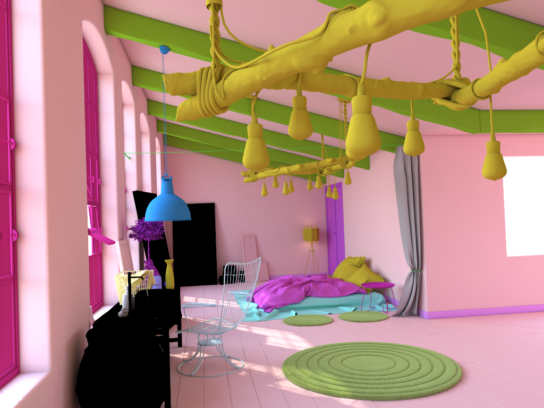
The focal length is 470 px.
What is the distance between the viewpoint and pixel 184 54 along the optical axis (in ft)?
18.0

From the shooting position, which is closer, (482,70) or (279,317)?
(482,70)

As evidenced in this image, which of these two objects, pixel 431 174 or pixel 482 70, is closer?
pixel 482 70

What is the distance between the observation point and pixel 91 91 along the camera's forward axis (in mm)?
5476

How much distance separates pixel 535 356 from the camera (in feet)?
17.5

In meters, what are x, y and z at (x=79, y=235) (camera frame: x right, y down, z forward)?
(-1.60, 0.21, 3.93)

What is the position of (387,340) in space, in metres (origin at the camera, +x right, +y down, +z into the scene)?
(1.53, 1.74, 6.25)

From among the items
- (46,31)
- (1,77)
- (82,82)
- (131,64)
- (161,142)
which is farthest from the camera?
(161,142)

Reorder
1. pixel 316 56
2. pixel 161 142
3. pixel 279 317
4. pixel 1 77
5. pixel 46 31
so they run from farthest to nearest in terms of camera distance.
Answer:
pixel 161 142, pixel 279 317, pixel 46 31, pixel 1 77, pixel 316 56

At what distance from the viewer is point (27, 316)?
3.12m

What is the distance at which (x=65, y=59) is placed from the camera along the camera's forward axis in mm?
3677

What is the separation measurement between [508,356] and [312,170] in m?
3.94

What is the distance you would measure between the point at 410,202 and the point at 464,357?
2811mm

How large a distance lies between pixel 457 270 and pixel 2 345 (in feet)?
21.6

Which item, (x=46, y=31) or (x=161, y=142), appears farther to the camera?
(x=161, y=142)

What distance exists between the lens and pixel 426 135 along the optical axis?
24.8ft

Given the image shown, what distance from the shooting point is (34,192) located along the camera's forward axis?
3.15m

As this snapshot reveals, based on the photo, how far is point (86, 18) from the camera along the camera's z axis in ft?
14.6

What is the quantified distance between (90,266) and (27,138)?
92.0 inches

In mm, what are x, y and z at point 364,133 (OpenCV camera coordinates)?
(259, -214, 1322)

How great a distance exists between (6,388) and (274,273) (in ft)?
34.6

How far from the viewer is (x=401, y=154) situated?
7.54 meters

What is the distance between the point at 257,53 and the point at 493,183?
4.60 meters
